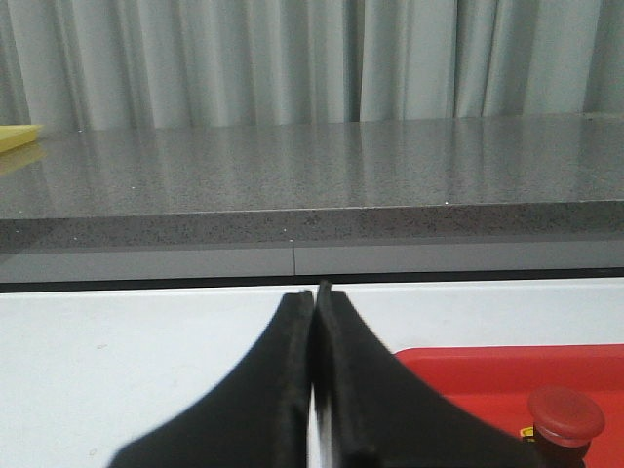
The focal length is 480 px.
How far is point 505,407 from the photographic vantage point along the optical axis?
370 millimetres

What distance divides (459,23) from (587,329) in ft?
2.611

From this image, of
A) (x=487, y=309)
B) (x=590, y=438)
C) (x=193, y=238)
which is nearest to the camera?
(x=590, y=438)

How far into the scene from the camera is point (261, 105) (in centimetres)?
114.1

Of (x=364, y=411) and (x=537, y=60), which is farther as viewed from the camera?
(x=537, y=60)

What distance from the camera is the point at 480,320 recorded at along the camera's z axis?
486 mm

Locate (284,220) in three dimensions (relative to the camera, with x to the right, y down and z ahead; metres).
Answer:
(-0.033, 0.010, 0.544)

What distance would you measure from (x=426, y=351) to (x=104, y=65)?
1.019 metres

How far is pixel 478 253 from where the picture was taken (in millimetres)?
558

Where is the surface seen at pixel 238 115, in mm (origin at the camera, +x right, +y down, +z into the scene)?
(-177, -231, 1141)

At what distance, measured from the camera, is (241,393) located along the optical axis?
2.86 inches

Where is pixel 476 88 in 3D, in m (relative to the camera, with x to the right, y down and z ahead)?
(0.370, -0.281, 1.088)

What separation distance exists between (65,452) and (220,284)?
0.861ft

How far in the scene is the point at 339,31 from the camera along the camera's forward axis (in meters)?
1.052

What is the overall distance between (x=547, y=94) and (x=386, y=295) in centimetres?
82.3

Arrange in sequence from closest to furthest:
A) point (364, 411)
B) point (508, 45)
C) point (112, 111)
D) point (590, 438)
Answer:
point (364, 411)
point (590, 438)
point (508, 45)
point (112, 111)

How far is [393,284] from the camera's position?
0.566m

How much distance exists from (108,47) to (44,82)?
17.5cm

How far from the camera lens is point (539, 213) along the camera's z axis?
1.729 feet

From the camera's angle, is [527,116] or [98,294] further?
[527,116]

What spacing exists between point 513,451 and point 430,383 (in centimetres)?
34.9

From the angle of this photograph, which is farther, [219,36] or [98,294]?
[219,36]

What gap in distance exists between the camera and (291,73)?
109.2 centimetres
